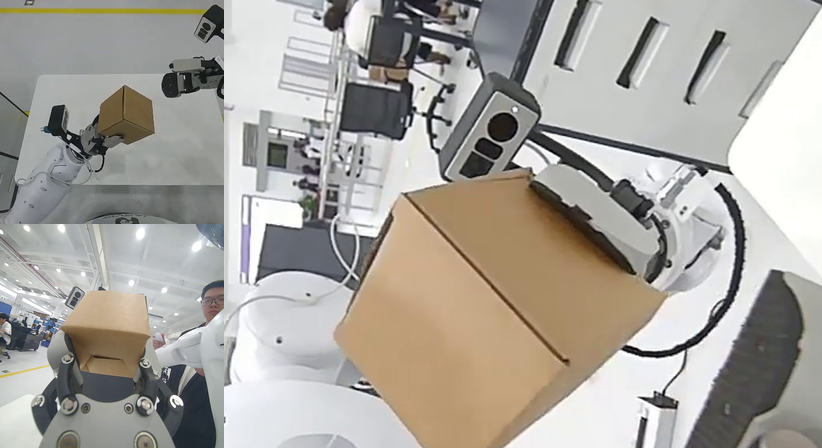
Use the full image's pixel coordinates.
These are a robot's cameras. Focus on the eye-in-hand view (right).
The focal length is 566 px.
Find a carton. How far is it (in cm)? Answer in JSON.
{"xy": [485, 322], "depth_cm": 17.7}
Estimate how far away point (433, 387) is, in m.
0.201
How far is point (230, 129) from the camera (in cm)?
639.5
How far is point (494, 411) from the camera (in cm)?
18.6
